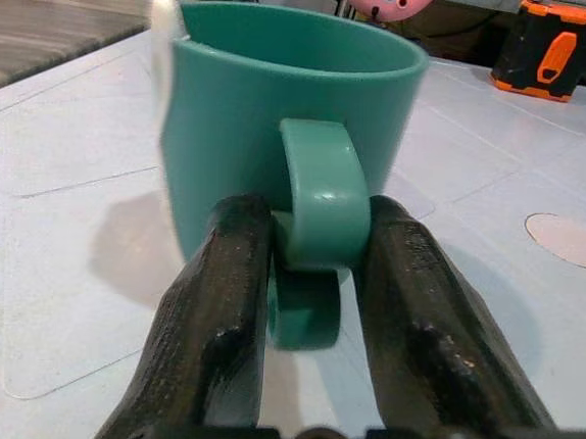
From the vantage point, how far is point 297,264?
0.276 ft

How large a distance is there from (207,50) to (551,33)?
46.3 cm

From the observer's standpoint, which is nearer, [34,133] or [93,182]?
[93,182]

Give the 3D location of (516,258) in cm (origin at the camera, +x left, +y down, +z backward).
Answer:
(-11.3, 2.0, -21.3)

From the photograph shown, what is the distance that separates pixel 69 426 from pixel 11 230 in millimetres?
97

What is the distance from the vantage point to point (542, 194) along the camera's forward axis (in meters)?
0.277

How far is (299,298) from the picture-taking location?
9.0 cm

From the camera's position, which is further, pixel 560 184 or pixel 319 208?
pixel 560 184

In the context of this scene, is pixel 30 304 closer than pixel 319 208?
No

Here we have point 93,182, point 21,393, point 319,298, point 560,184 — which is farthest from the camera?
point 560,184

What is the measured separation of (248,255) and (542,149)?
0.350 m

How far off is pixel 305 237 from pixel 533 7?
1.555 ft

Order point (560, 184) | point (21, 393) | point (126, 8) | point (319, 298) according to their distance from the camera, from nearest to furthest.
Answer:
point (319, 298) → point (21, 393) → point (560, 184) → point (126, 8)

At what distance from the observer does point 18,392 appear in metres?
0.120

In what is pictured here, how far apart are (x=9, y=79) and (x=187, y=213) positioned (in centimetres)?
26.2

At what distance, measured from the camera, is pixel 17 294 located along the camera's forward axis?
14.7 cm

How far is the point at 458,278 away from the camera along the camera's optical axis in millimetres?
69

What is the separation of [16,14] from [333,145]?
1.590 feet

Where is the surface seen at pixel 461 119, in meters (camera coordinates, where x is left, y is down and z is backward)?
(-0.151, -0.089, -0.371)

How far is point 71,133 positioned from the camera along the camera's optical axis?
0.246m

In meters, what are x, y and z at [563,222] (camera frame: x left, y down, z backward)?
(-0.161, 0.001, -0.251)

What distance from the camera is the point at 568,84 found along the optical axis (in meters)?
0.447

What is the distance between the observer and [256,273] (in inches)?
2.68
